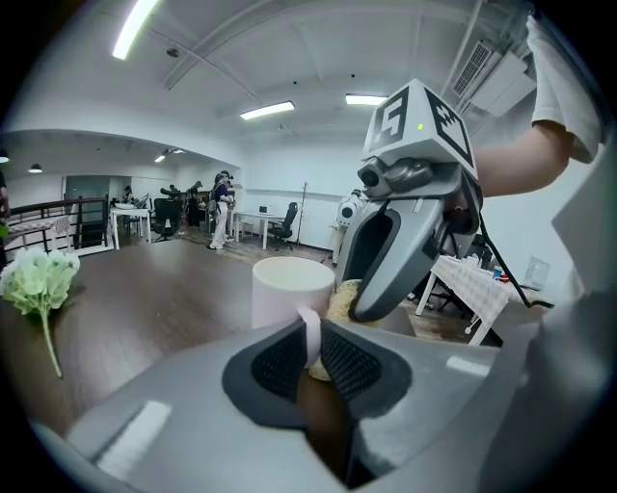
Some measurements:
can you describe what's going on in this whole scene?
a gripper in the foreground is holding a light-coloured mug by the handle over a dark tabletop, and another gripper with black and white markers on top reaches in beside it with someone's arm behind it. a pale artificial-looking flower lies on the left of the table. behind that is a bright white room with desks, office chairs and a person standing.
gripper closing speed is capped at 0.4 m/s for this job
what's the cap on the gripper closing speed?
0.4 m/s
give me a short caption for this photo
a gripper holds a pale mug by its handle at a dark table while a second gripper reaches in.
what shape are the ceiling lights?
long, thin rectangles
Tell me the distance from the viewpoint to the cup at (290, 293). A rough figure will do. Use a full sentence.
The distance from the camera to the cup at (290, 293) is 0.12 m.
